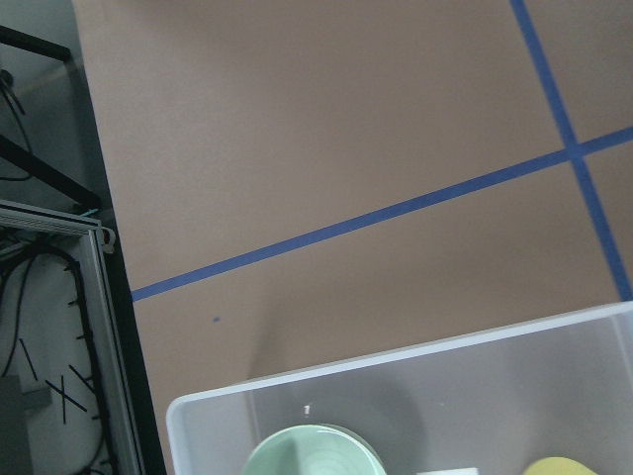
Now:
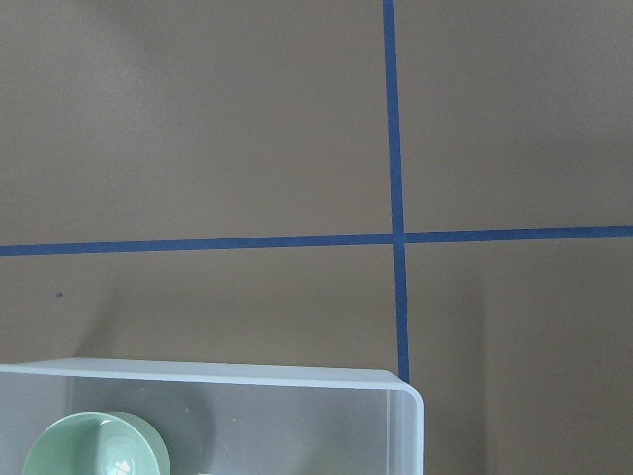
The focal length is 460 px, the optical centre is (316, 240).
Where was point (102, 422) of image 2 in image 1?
[298, 439]
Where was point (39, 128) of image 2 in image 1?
[152, 158]
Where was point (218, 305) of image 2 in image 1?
[385, 283]
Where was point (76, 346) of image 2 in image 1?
[247, 368]
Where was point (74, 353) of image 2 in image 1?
[247, 374]
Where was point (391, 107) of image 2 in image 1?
[517, 15]
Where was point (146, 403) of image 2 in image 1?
[338, 408]
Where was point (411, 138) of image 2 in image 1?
[552, 39]
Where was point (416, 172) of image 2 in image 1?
[571, 74]
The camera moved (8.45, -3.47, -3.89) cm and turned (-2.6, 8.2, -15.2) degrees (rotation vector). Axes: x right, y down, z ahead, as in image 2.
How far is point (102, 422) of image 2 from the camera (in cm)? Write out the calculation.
In image 1: (298, 439)
Lens distortion: small
With the camera's turn undone = (298, 439) rotated by (2.6, -8.2, 15.2) degrees = (183, 399)
Shift in x = 183 - 102 = 81 px
Pixels from centre = 183 - 316 = -133 px
Depth = (focal length * move right - pixels from centre * move ahead) / shift = (460 * 8.45 - (-133) * (-3.89)) / 81 = (3887 - 517.37) / 81 = 3369.63 / 81 = 41.6 cm
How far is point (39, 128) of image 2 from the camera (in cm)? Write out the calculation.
In image 1: (152, 158)
Lens distortion: small
With the camera's turn undone = (152, 158) rotated by (2.6, -8.2, 15.2) degrees = (105, 78)
Shift in x = 105 - 39 = 66 px
Pixels from centre = 105 - 316 = -211 px
Depth = (focal length * move right - pixels from centre * move ahead) / shift = (460 * 8.45 - (-211) * (-3.89)) / 66 = (3887 - 820.79) / 66 = 3066.21 / 66 = 46.5 cm
